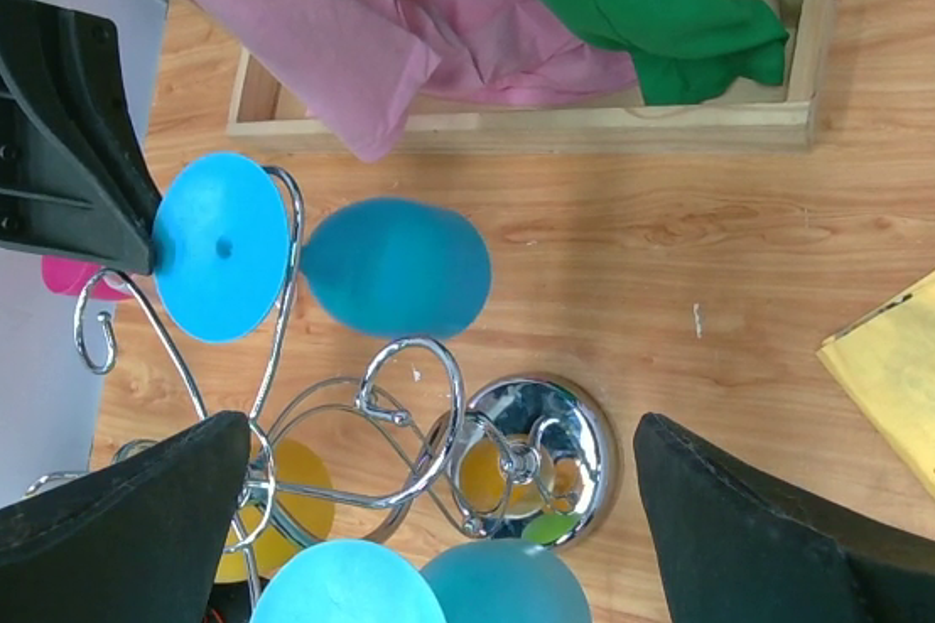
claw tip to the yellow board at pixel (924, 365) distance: 39.2 centimeters
